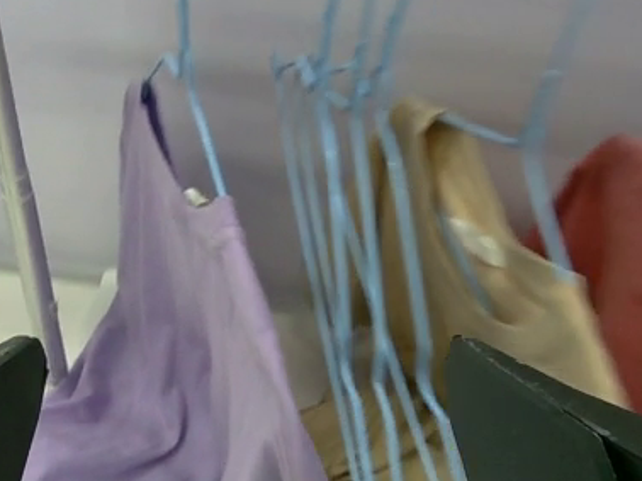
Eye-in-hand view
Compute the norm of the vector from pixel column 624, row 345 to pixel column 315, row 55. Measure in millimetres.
350 millimetres
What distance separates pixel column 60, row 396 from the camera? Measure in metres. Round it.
0.59 metres
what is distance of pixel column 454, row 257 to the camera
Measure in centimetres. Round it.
46 centimetres
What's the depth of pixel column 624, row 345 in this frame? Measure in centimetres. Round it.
45 centimetres
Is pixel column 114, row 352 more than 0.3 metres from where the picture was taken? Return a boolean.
True
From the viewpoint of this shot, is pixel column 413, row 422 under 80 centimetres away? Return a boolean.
True
